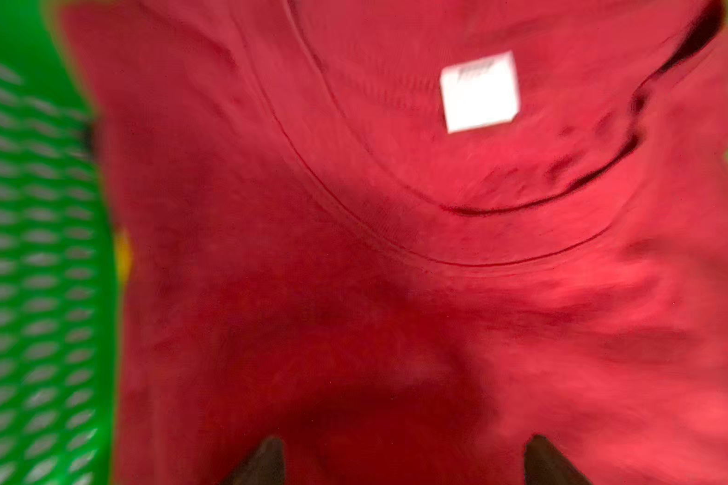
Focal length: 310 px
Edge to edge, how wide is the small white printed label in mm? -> 28
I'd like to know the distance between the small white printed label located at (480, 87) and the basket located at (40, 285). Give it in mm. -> 163
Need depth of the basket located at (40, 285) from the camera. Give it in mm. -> 102
